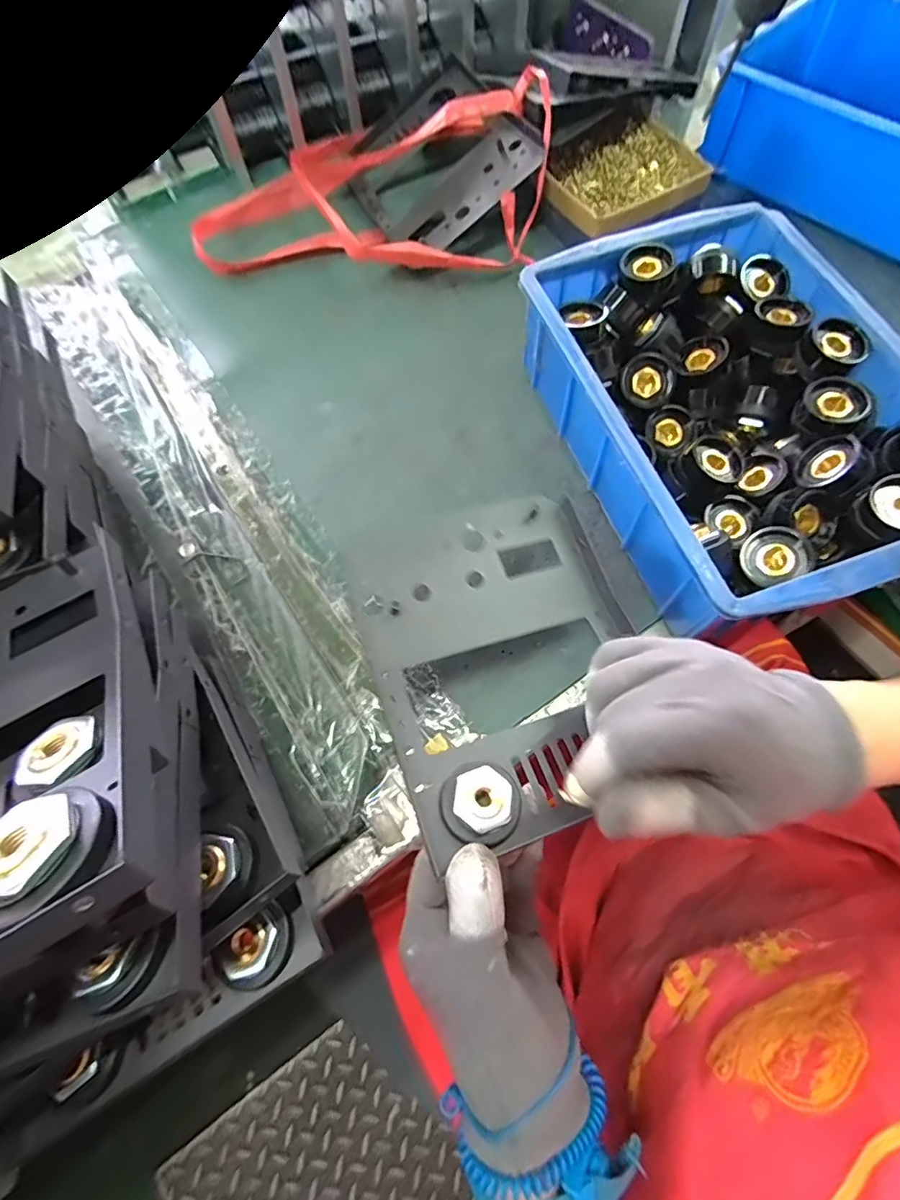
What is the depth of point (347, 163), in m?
0.45
